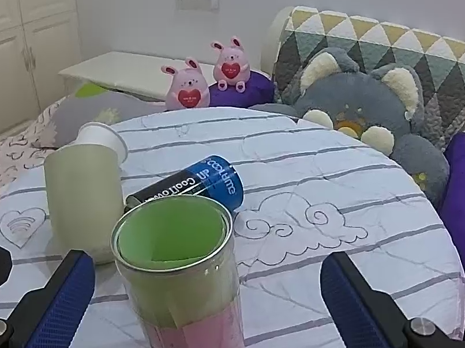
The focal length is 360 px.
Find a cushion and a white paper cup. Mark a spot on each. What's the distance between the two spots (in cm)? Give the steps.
Cushion: at (92, 103), depth ≈ 132.2 cm
White paper cup: at (95, 132), depth ≈ 41.7 cm
Difference across the image ≈ 36.7 cm
Depth difference = 132.2 − 41.7 = 90.5 cm
Total distance = √(difference across the image² + depth difference²) = √(36.7² + 90.5²) = 97.7 cm
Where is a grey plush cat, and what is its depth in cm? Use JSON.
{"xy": [377, 109], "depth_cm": 86.4}
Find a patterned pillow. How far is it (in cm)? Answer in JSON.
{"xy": [444, 61], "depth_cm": 84.8}
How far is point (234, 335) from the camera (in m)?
0.202
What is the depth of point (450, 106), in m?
0.840
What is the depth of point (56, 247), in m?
0.342
